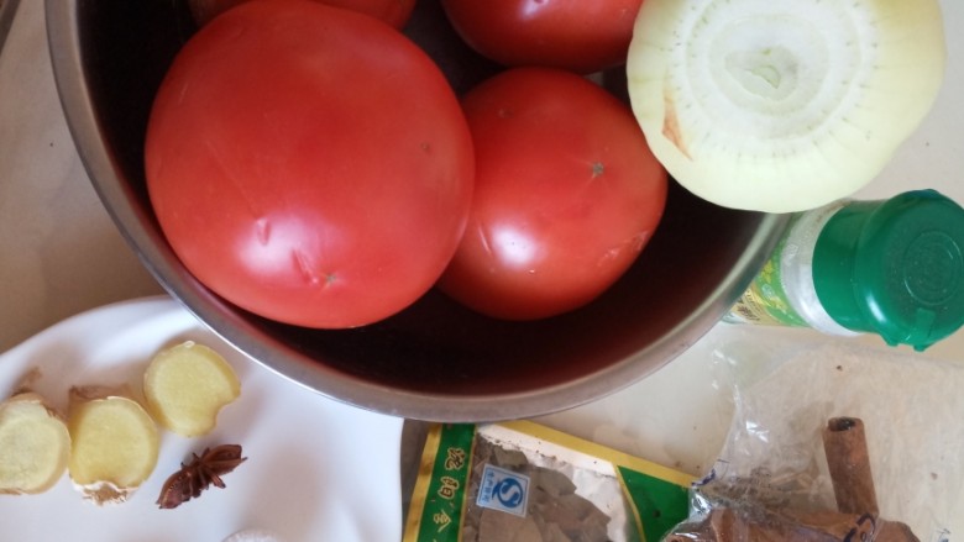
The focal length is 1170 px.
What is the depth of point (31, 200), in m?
0.381
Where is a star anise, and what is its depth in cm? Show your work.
Location: (199, 474)
Endpoints: (157, 504), (240, 447)
Size in the image = sqrt((240 - 157)**2 + (504 - 447)**2) = 101 px
Physical size ~ 3.2 cm
Depth = focal length * physical size / size in the image = 1170 * 3.2 / 101 = 37.1 cm
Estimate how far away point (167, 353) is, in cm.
37.7
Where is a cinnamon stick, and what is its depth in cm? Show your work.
Location: (849, 466)
Endpoints: (838, 417), (860, 512)
Size in the image = sqrt((860 - 838)**2 + (512 - 417)**2) = 98 px
Physical size ~ 3.5 cm
Depth = focal length * physical size / size in the image = 1170 * 3.5 / 98 = 41.8 cm
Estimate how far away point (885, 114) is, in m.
0.313
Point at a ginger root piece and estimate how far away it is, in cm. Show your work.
Location: (110, 445)
Endpoints: (101, 390), (118, 501)
Size in the image = sqrt((118 - 101)**2 + (501 - 390)**2) = 112 px
Physical size ~ 3.6 cm
Depth = focal length * physical size / size in the image = 1170 * 3.6 / 112 = 37.6 cm
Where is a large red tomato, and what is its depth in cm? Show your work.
Location: (551, 194)
Endpoints: (527, 317), (576, 75)
Size in the image = sqrt((576 - 527)**2 + (317 - 75)**2) = 247 px
Physical size ~ 7.3 cm
Depth = focal length * physical size / size in the image = 1170 * 7.3 / 247 = 34.6 cm
